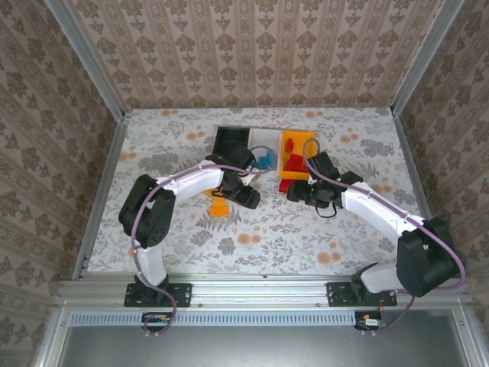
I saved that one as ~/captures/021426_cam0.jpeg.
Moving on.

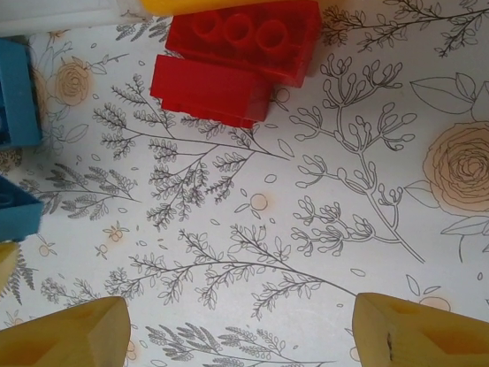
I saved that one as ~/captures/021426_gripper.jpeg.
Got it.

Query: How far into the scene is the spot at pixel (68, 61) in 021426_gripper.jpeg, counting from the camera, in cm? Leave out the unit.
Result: 20.9
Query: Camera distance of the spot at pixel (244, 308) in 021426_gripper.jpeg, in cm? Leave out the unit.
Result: 18.9
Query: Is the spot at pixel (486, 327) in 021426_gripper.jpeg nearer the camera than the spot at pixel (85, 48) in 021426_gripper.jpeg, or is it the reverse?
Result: spot at pixel (486, 327) in 021426_gripper.jpeg
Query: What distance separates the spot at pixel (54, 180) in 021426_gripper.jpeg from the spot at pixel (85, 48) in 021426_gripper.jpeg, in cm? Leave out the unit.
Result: 8.7
